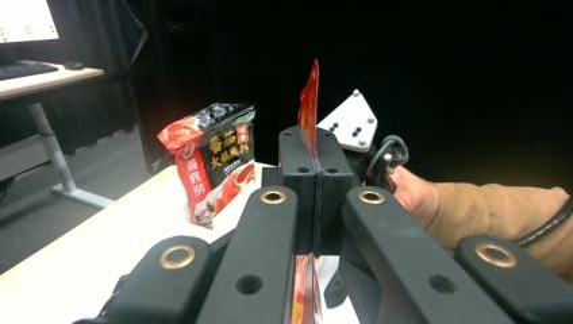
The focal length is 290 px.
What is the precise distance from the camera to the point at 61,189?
1.721 metres

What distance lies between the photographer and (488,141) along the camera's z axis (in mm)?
916

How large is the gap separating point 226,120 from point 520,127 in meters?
0.903

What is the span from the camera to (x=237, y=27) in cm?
115.0

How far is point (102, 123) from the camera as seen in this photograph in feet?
7.580

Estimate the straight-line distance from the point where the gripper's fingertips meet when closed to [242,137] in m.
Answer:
0.372

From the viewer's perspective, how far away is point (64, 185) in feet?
5.444

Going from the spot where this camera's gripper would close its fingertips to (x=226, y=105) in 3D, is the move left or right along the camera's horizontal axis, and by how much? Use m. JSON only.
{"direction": "left", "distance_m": 0.093}

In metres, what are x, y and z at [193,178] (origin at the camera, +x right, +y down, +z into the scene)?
(-0.133, 0.024, 0.420)

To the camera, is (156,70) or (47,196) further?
(47,196)

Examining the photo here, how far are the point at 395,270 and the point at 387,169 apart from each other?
227 millimetres

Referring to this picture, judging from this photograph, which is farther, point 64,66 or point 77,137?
point 77,137

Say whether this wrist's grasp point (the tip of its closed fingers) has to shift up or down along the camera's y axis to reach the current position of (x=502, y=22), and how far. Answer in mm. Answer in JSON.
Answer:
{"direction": "up", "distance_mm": 376}

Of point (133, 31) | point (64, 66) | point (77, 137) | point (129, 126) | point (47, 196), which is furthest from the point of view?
point (129, 126)

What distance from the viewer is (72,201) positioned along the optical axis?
5.503ft

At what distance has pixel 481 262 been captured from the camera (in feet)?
0.176

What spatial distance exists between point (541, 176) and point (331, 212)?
3.642 ft

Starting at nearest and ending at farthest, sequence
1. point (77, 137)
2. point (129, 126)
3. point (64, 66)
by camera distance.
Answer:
1. point (64, 66)
2. point (77, 137)
3. point (129, 126)

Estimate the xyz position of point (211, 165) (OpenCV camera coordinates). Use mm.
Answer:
(-112, 4, 437)

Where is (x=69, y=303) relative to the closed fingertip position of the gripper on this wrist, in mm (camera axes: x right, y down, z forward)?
(-289, 190, 274)

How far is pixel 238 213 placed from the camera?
1.621 feet

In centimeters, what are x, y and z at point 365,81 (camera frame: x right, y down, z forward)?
(27.2, -27.9, 101.1)

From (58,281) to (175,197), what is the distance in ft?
0.739

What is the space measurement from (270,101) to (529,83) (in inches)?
33.16

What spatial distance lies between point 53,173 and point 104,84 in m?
1.168

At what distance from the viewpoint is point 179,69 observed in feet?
4.590

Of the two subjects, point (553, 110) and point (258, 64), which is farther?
point (258, 64)
